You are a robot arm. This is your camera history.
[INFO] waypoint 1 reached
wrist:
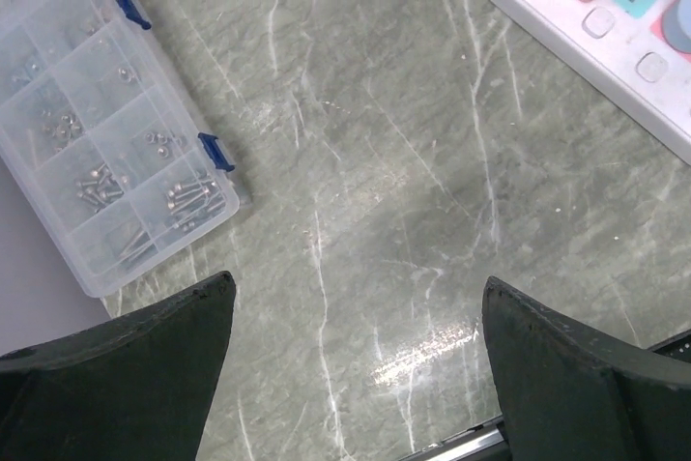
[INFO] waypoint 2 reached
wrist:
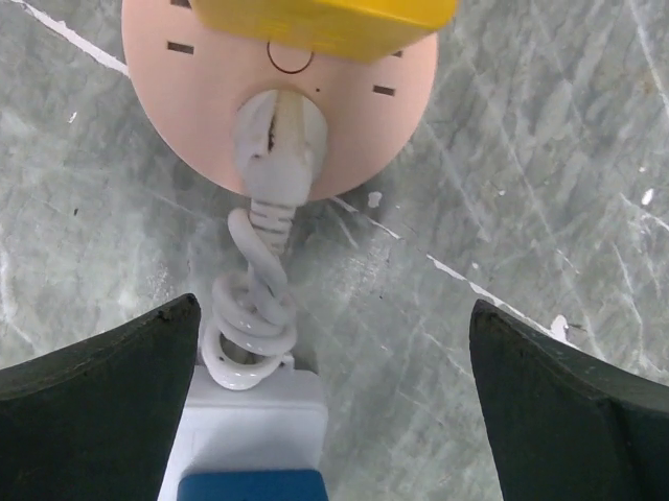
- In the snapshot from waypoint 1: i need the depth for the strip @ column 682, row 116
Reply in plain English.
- The camera is 24.9 centimeters from the strip @ column 682, row 116.
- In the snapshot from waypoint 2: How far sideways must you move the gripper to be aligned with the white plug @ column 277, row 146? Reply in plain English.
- Something like 1.6 centimeters to the left.
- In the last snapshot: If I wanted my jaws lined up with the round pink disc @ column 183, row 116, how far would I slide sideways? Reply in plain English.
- Should be 4.8 centimeters to the left.
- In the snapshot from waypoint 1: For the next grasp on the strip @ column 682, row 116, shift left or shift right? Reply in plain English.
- That's right.
